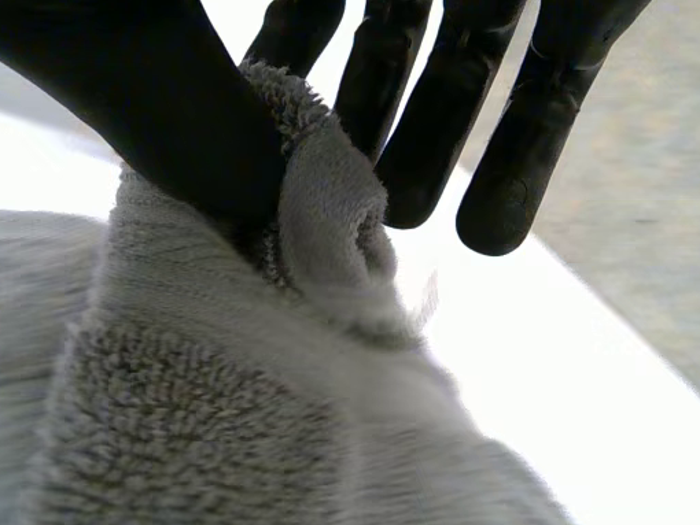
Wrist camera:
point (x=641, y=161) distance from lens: 63.4 cm
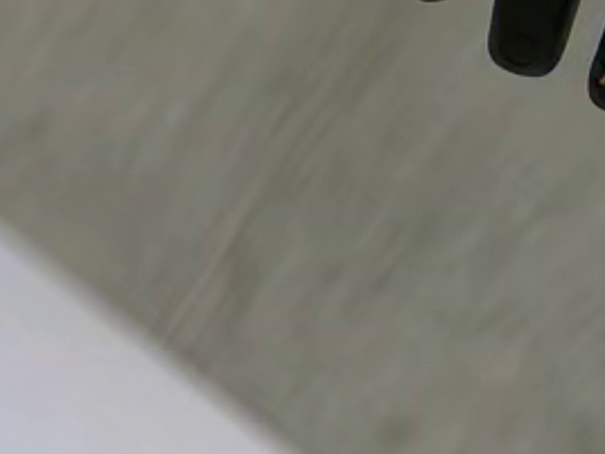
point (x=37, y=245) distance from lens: 80.8 cm
